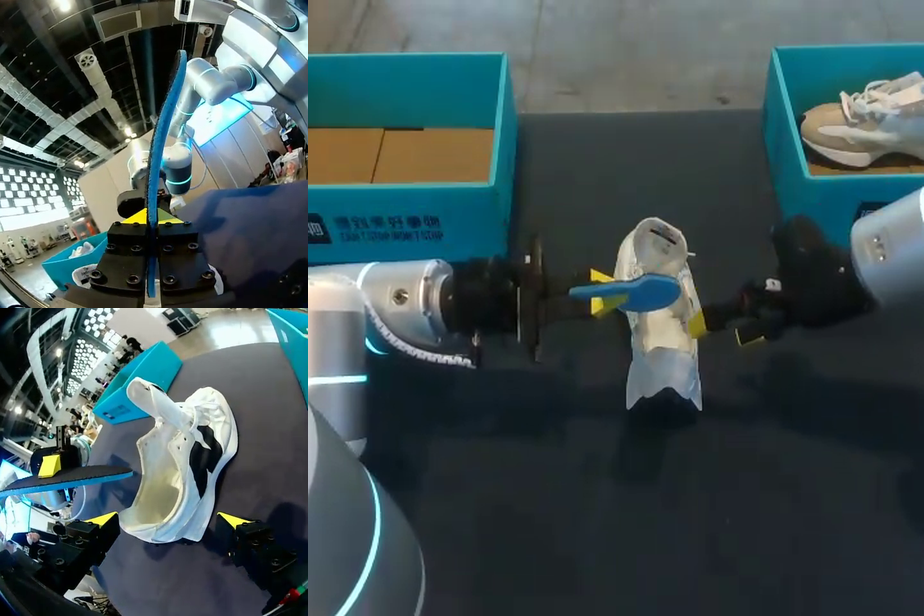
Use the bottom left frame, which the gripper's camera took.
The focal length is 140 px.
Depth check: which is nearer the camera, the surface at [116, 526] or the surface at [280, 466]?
The surface at [116, 526] is closer to the camera.
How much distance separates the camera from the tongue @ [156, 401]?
Roughly 4.6 inches.
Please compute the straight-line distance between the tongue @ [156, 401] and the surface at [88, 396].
My estimate is 296.7 inches.
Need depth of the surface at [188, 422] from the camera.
6.2 inches from the camera.
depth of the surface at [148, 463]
It's about 7.4 inches away.
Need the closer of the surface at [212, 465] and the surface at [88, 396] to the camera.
Closer: the surface at [212, 465]
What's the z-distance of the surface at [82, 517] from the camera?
Roughly 22.8 inches from the viewpoint.
